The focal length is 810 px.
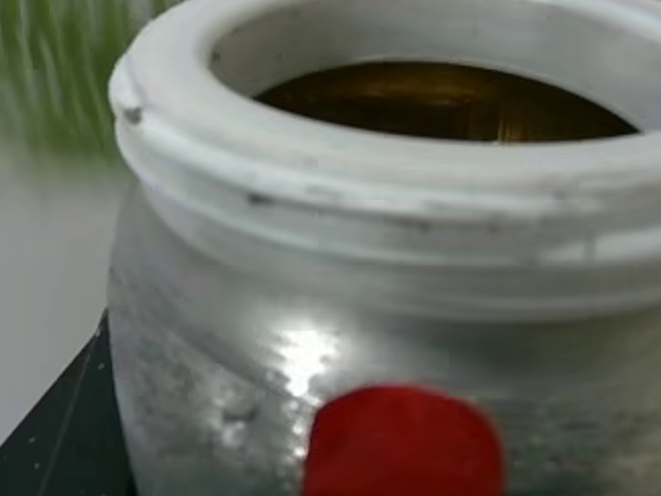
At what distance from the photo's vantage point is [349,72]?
7.5cm

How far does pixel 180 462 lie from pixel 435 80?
1.64 inches

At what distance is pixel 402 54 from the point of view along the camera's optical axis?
0.07 meters

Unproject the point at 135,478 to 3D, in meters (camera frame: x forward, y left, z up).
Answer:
(0.063, 0.015, -0.018)

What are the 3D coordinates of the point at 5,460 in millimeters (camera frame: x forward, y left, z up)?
(66, 27, -18)

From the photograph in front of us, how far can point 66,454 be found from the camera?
64mm

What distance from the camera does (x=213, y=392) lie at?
5.7 cm

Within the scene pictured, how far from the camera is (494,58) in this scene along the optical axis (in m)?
0.07

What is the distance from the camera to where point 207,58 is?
0.06m

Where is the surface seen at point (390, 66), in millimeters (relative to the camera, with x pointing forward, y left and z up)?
(75, -6, 17)

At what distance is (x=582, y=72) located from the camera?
0.07m

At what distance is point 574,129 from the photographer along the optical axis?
0.07 m

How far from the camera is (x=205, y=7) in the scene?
0.07m
